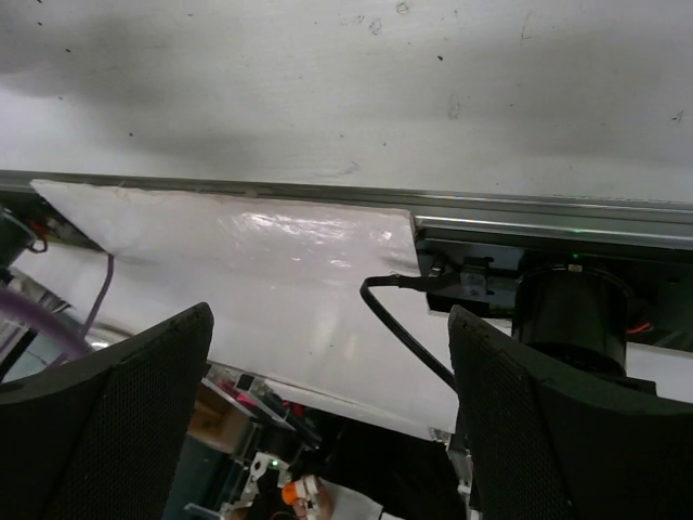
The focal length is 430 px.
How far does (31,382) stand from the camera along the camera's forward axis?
79 mm

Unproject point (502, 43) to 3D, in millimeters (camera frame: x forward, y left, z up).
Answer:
(176, -65, 93)

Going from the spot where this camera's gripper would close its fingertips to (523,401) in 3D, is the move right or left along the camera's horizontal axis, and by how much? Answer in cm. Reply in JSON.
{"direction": "right", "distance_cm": 4.2}

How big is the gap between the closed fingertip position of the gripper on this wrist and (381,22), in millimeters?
131

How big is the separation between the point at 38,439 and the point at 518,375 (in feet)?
0.285

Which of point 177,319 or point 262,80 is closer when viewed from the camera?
point 177,319

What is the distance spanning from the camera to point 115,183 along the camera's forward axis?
0.389 m

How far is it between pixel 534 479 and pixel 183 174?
32.6 centimetres

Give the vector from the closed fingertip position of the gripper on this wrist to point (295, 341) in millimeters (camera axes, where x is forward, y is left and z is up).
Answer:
(418, 63, -84)

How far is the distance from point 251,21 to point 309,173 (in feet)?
0.329

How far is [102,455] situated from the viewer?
0.082 metres

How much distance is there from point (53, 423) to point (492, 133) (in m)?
0.209

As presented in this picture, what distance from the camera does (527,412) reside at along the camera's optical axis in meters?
0.084

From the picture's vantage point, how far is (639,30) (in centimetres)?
15.6

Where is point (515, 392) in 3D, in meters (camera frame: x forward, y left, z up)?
(0.090, -0.036, -0.027)

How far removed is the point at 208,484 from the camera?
403.5 centimetres

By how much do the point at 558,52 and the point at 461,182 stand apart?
0.086 m

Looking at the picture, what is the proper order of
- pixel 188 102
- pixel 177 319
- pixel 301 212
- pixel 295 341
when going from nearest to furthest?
pixel 177 319 → pixel 188 102 → pixel 301 212 → pixel 295 341

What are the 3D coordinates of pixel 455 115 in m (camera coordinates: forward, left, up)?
(0.211, -0.054, 0.075)

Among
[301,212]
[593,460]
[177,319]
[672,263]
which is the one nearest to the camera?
[593,460]

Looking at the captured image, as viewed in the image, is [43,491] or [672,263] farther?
[672,263]

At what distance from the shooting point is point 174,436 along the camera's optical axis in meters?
0.116

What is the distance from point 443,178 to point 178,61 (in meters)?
0.168

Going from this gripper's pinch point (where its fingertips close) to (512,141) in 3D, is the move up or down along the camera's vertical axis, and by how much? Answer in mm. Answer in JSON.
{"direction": "up", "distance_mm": 79}

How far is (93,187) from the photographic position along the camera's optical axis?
0.400 meters

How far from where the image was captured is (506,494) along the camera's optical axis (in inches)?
3.74

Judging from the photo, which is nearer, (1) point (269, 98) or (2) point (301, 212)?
(1) point (269, 98)
